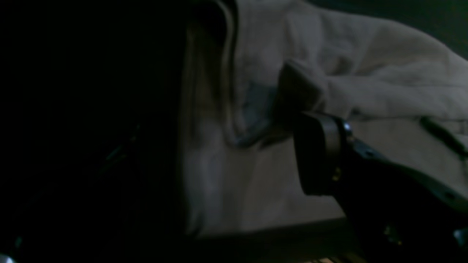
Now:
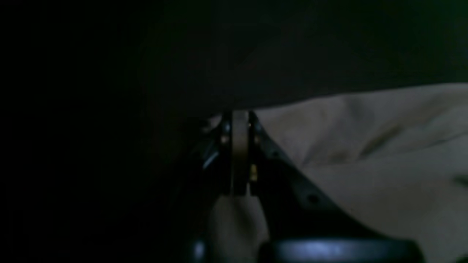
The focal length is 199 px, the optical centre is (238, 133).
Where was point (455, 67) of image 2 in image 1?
[425, 19]
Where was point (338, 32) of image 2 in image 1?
out of view
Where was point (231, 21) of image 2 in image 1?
out of view
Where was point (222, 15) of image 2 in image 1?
out of view
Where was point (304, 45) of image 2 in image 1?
out of view
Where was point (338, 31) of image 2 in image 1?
out of view
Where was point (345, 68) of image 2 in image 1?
out of view
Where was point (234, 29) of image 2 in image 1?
out of view
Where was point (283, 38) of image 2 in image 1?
out of view
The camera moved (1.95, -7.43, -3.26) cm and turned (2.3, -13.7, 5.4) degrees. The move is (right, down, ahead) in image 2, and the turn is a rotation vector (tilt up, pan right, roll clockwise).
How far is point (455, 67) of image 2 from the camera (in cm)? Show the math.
In image 1: (425, 19)
Lens distortion: too large to triangulate
Depth by eye ≈ 20.5 cm
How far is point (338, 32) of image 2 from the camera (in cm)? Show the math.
In image 1: out of view, so can't triangulate
Depth by eye ≈ 19.6 cm
